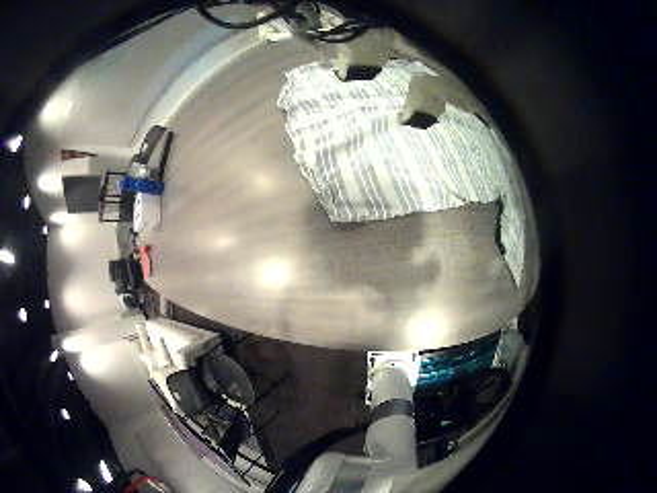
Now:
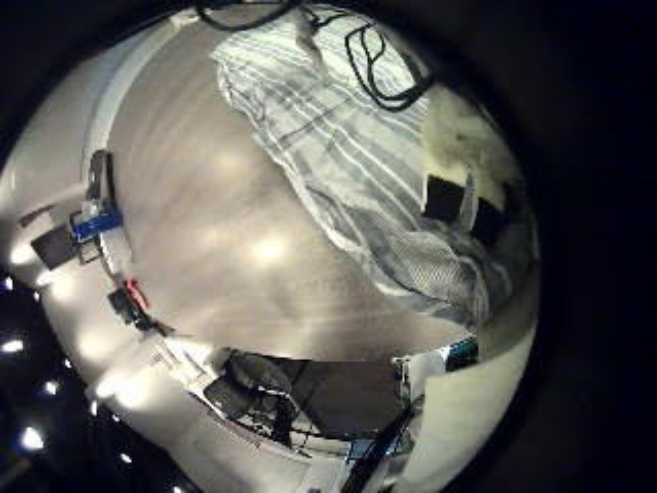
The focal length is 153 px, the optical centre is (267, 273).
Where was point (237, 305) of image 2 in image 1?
[237, 275]
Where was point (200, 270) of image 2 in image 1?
[218, 242]
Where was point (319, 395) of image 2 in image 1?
[277, 426]
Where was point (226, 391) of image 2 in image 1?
[188, 386]
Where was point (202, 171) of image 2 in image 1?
[247, 172]
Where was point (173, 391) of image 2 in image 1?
[136, 375]
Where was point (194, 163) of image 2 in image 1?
[243, 165]
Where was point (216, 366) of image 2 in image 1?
[188, 358]
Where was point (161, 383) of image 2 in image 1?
[127, 362]
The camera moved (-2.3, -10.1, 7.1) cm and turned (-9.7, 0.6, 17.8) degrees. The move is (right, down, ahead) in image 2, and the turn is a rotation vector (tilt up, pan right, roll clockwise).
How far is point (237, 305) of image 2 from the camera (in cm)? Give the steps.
In image 1: (237, 275)
Lens distortion: small
Corrected for the turn = (237, 275) rotated by (9.7, -0.6, -17.8) degrees = (233, 259)
Shift in y = 259 - 305 = -46 px
Pixels from centre = 259 - 273 = -14 px
Depth = (focal length * move down - pixels from centre * move ahead) / shift = (153 * (-10.1) - (-14) * 7.1) / (-46) = (-1545.3 - (-99.4)) / (-46) = -1445.9 / (-46) = 31.4 cm
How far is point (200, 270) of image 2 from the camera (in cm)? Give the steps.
In image 1: (218, 242)
Lens distortion: small
Corrected for the turn = (218, 242) rotated by (9.7, -0.6, -17.8) degrees = (203, 232)
Shift in y = 232 - 270 = -38 px
Pixels from centre = 232 - 273 = -41 px
Depth = (focal length * move down - pixels from centre * move ahead) / shift = (153 * (-10.1) - (-41) * 7.1) / (-38) = (-1545.3 - (-291.1)) / (-38) = -1254.2 / (-38) = 33.0 cm
